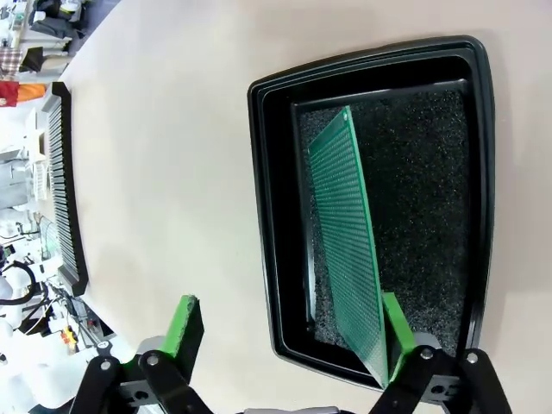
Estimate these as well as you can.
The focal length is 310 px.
(1) Distance from camera to the shallow black tray at (276,216): does it exceed 13 inches? Return a boolean.
Solution: false
(2) Distance from camera to the point at (42,71): does it exceed 200 inches? Return a boolean.
Solution: false
(3) Distance from camera to the point at (545,247): does it exceed 7.2 inches? Return a boolean.
Solution: false
(4) Distance from camera to the point at (197,224): does it exceed 5 inches? Return a boolean.
Solution: true
